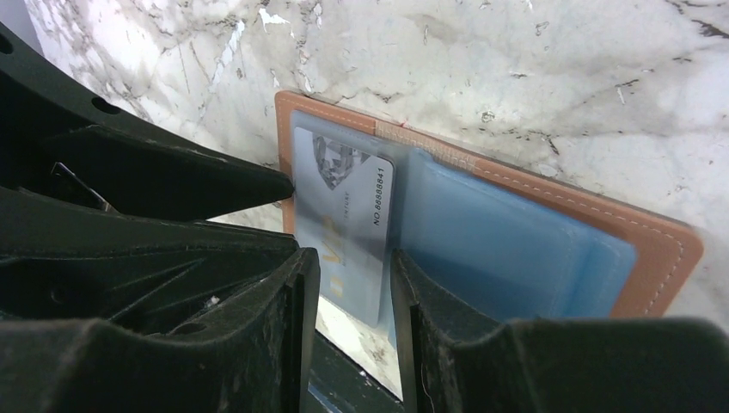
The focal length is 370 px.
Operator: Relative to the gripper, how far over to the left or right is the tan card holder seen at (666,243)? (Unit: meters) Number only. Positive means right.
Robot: 0.079
